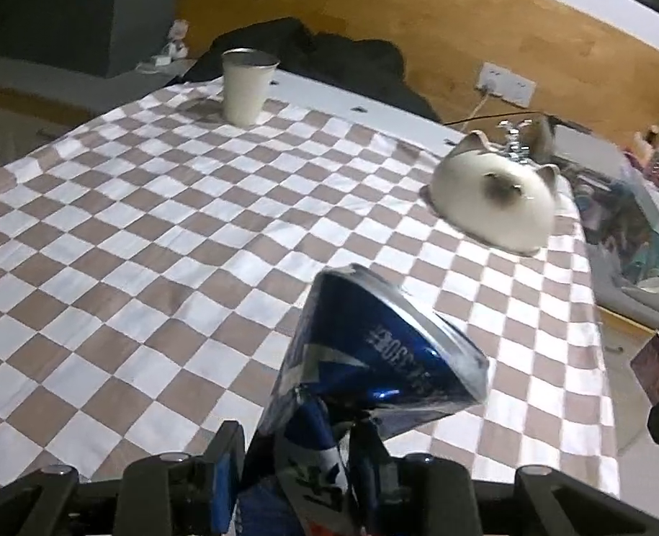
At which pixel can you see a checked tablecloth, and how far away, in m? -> (82, 288), 0.43 m
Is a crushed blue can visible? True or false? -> true
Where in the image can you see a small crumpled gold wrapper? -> no small crumpled gold wrapper in this image
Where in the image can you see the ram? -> not in frame
